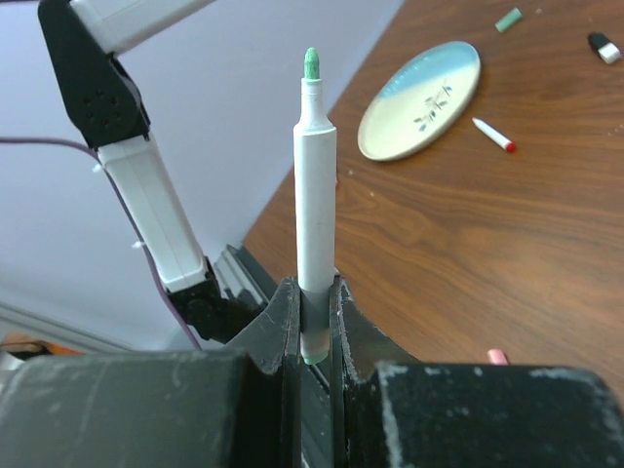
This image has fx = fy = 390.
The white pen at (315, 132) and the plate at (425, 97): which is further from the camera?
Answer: plate
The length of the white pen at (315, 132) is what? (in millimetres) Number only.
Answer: 99
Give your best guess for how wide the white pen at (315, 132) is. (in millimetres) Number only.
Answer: 12
